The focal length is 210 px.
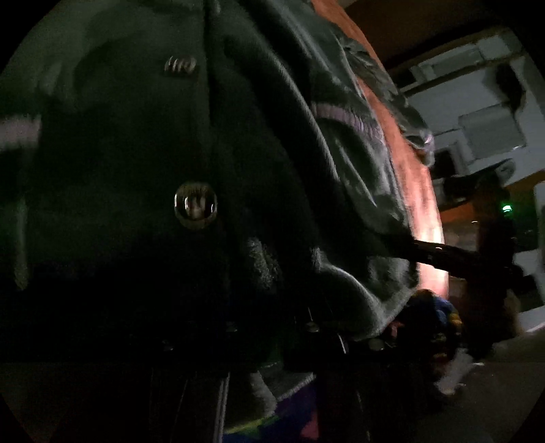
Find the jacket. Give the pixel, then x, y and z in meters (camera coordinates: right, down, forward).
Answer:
[136,153], at (-0.064, -0.037, 0.081)

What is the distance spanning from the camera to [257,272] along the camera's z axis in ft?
0.35

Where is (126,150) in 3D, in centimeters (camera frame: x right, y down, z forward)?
(-6.9, -3.9, 7.8)

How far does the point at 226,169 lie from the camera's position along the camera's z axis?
0.10 m

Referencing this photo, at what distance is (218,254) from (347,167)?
114mm

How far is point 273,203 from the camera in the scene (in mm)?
114

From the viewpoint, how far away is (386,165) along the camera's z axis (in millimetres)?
183

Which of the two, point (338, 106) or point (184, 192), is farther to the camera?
point (338, 106)

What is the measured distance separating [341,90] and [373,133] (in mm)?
53

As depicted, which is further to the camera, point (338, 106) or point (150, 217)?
point (338, 106)

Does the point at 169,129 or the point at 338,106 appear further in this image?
the point at 338,106

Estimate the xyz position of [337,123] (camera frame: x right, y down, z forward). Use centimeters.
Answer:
(5.6, -9.1, 15.3)

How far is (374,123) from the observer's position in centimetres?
17.8

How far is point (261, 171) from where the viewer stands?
4.46 inches

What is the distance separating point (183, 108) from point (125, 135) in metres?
0.03

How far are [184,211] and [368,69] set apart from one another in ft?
1.40

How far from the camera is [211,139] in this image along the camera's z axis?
10.2 centimetres

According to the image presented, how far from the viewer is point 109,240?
0.235 feet
